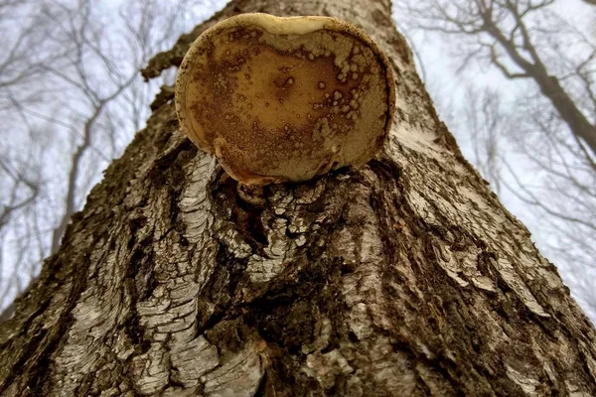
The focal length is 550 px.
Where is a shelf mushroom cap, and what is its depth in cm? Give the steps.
Pixel: (284, 95)
Opposite edges: (175, 91), (393, 99)
Apparent size = √((393 - 175)² + (99 - 91)²) = 218 px
Actual size ≈ 15.0 cm
Depth = focal length · actual size / apparent size = 550 · 15.0 / 218 = 37.8 cm
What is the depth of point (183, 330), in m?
0.35
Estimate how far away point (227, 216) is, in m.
0.40
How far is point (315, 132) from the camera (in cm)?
39.0
